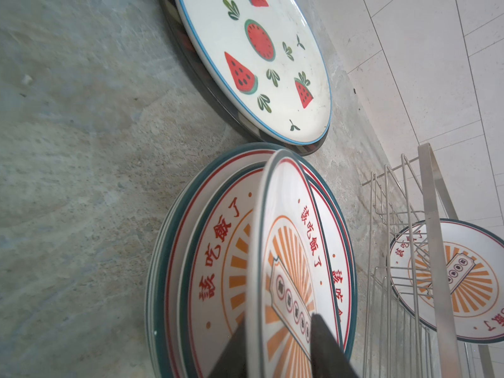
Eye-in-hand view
[request] Still short of the plate at <491, 281> after the jaws advance 4.4 inches straight ahead?
[A] Yes
[B] No
[reply] A
[request] What lateral correction lines the TCP up with the plate at <491, 281>?
[A] right 12.2 inches
[B] left 12.2 inches
[reply] A
